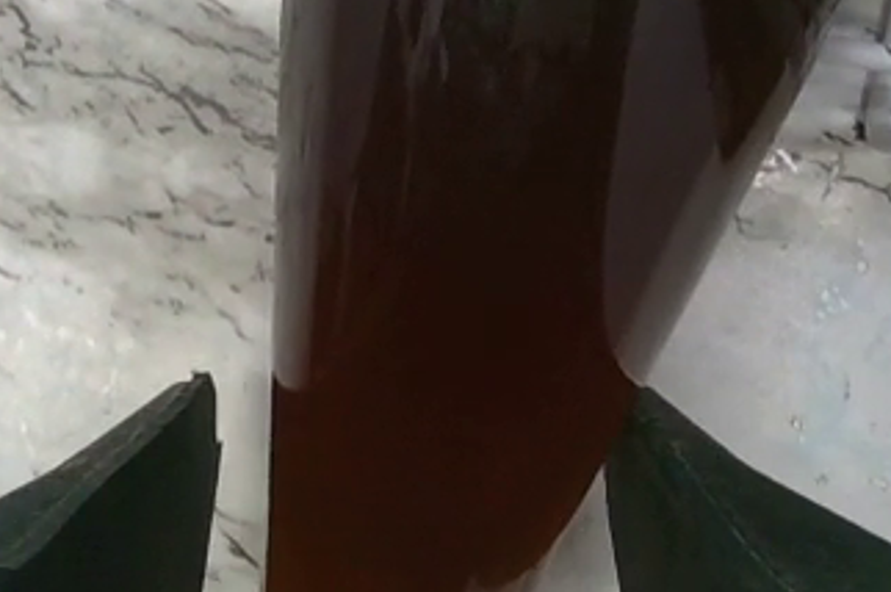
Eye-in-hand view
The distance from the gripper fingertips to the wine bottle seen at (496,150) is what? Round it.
6 centimeters
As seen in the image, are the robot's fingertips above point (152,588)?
yes
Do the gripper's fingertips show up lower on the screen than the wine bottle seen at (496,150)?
yes
